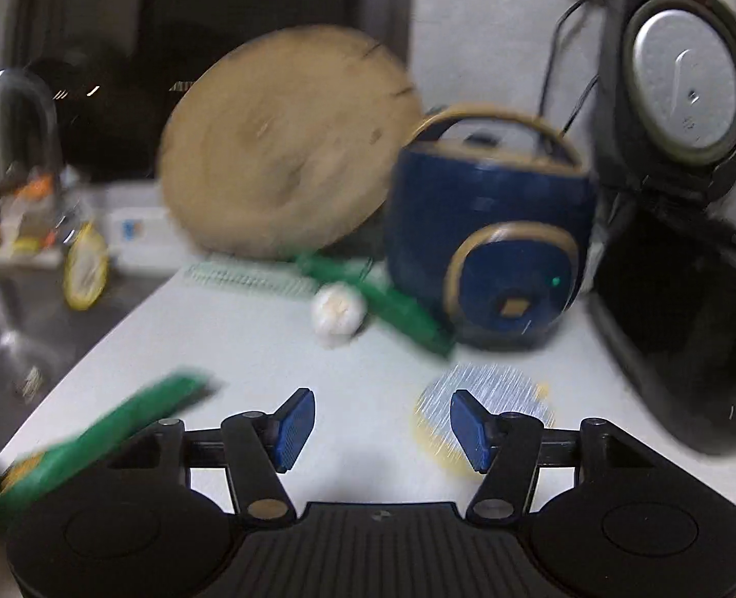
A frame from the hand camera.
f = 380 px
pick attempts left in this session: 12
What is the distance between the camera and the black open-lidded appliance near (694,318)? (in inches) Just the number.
8.9
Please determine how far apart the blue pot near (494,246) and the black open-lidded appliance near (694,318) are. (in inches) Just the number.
7.3
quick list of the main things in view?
round wooden board, blue cooker, garlic bulb, green long objects, round scrubber-like pad, black appliance, sink, gripper
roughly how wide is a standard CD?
A standard CD is about 12 cm across.
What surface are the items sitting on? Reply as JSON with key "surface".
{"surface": "white countertop"}
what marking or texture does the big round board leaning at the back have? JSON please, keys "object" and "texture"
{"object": "round board", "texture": "wood grain with dark cracks near the edge"}
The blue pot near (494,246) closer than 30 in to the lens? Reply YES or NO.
YES
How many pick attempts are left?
12 attempts
